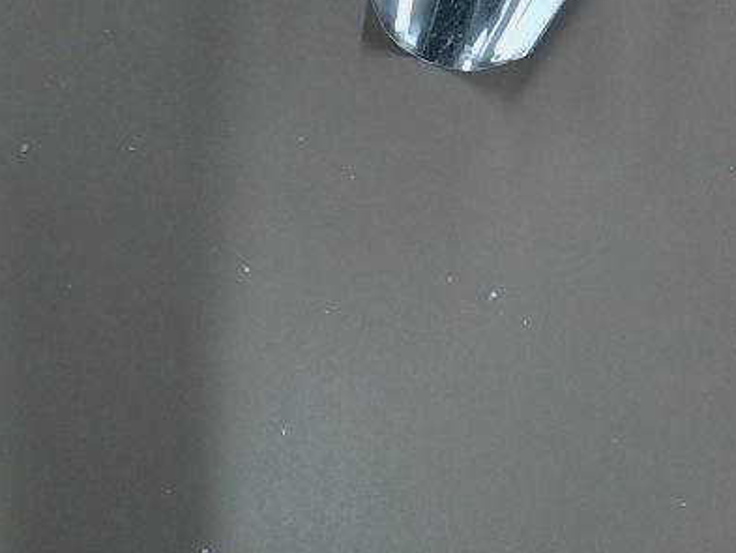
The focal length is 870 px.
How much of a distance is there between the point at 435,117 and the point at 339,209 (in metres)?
0.06

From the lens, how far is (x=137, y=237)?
35.6cm

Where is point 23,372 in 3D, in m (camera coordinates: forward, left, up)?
(0.360, 0.142, -0.039)

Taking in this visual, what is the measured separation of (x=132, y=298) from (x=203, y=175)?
0.06 metres

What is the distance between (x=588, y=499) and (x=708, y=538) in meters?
0.06

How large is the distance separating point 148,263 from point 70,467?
0.299 ft

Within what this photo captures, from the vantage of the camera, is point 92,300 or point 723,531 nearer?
point 92,300

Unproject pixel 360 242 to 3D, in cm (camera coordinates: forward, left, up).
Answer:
(36.0, 0.3, 1.4)

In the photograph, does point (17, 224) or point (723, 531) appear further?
point (723, 531)

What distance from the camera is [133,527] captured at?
0.37 metres

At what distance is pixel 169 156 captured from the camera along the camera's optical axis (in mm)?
353

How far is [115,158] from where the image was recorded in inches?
13.85

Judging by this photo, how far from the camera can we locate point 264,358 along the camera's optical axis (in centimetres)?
36.4

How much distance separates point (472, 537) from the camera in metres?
0.38

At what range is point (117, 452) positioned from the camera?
1.199ft

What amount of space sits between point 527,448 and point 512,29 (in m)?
0.17

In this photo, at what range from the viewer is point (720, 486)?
0.38m

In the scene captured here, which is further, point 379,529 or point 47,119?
point 379,529

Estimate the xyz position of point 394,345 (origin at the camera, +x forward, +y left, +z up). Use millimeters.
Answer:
(366, -11, -29)

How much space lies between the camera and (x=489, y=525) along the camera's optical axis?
1.234 feet

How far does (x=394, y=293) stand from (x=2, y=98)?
0.588ft
